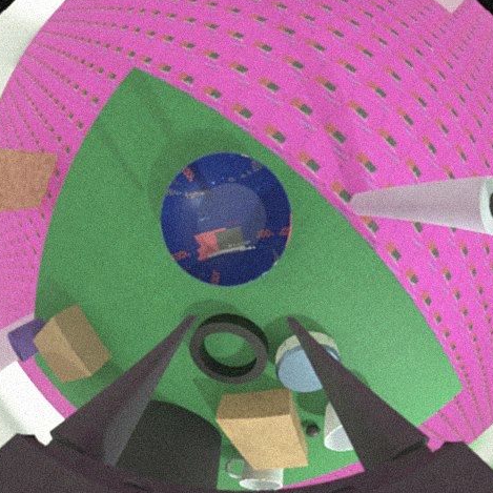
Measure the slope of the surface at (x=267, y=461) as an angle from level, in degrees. 0
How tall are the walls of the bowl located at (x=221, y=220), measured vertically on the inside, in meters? 0.039
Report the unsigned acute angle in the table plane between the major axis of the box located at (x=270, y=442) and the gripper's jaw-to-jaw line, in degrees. 71
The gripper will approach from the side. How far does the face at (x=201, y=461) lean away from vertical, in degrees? 7
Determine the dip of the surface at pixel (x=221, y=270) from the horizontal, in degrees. 56
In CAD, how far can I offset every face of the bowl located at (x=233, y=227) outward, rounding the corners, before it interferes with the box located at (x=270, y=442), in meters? 0.193
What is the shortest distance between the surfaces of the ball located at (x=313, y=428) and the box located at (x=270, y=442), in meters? 0.007
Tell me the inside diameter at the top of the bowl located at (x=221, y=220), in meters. 0.128
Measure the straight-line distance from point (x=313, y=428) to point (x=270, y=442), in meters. 0.085
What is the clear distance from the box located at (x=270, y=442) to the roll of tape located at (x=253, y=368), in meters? 0.045
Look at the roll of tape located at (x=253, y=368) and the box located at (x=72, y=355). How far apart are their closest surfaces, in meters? 0.201
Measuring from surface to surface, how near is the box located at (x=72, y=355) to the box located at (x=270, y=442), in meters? 0.225
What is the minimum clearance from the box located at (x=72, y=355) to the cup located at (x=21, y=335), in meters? 0.012
